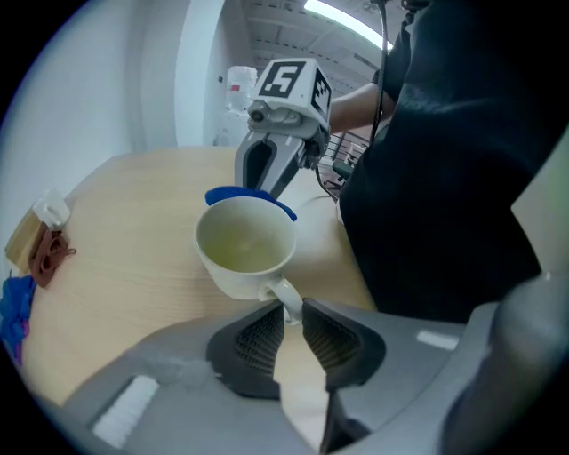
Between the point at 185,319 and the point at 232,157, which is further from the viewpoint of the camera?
the point at 232,157

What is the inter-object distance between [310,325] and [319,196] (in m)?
0.349

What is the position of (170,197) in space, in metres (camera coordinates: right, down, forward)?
(-0.266, -0.072, 0.246)

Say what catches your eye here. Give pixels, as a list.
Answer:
- mug (245, 247)

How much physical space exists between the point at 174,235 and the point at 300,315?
22.4 centimetres

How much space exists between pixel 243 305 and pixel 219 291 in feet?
0.116

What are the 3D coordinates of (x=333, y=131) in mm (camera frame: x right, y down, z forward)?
(88, -184, 211)

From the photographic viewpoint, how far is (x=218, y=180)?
12.55 inches

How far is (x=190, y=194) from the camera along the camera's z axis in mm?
265

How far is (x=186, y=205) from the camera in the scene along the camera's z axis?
23.7 cm

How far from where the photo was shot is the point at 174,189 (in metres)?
0.268

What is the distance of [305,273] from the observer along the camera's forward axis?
0.206m

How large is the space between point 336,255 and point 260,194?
184mm

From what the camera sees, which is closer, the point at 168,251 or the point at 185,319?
the point at 185,319

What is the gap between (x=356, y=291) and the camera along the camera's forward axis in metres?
0.200

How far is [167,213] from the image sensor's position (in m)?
0.214

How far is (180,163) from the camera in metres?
0.372

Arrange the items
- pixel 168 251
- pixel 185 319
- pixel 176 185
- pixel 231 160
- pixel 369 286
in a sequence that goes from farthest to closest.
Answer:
1. pixel 231 160
2. pixel 176 185
3. pixel 369 286
4. pixel 168 251
5. pixel 185 319
